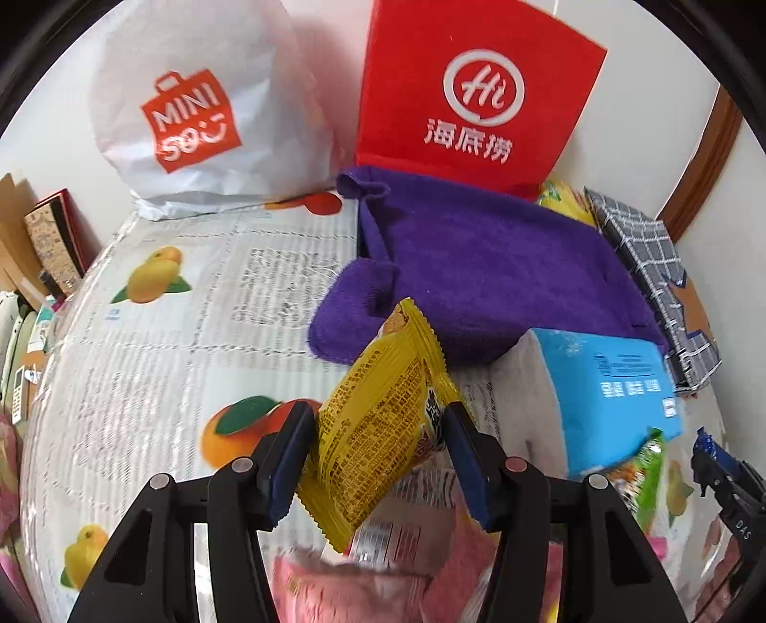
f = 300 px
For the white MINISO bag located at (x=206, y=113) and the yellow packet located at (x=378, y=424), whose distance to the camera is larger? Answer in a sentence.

Comparing the white MINISO bag located at (x=206, y=113) with the yellow packet located at (x=378, y=424), the object at greater depth is the white MINISO bag.

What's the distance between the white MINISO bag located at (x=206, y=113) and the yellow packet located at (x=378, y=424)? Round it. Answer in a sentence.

Taking depth into account, the white MINISO bag located at (x=206, y=113) and the yellow packet located at (x=378, y=424) are 27 cm apart.

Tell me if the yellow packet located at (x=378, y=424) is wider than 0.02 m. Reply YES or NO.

YES

